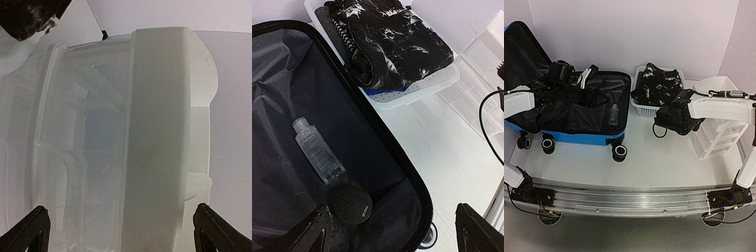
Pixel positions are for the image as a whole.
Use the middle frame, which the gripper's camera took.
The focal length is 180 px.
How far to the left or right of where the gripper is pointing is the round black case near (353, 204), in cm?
Left: 6 cm
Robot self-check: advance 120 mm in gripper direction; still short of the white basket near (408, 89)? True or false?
True
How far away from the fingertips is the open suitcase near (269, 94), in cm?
31 cm
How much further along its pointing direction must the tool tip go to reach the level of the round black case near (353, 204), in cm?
11 cm
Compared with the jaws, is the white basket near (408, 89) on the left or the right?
Right
